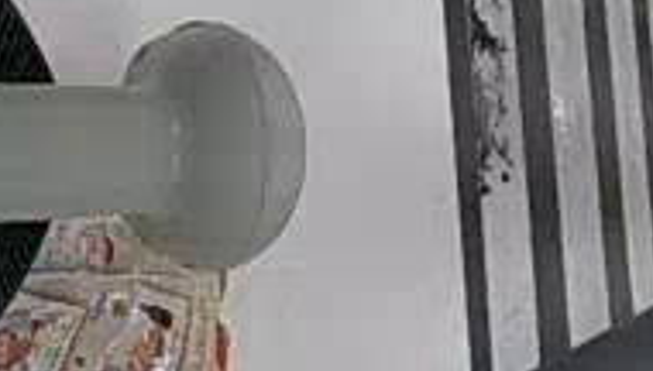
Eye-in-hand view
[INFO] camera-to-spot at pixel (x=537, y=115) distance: 2936 millimetres
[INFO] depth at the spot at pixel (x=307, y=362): 437 millimetres
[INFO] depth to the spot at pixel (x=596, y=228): 3414 millimetres
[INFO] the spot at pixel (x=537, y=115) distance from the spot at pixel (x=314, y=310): 2644 millimetres
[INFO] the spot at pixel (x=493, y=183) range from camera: 2545 millimetres
